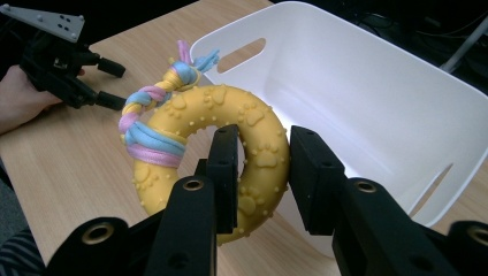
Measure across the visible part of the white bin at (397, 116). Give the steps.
True size ≈ 25.9 cm
Opposite edges: (239, 20), (473, 173)
Size in pixels = √((473 − 239)² + (173 − 20)²) = 280 px
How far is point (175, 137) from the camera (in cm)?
10.6
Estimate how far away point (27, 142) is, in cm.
36.3
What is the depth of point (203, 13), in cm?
56.3
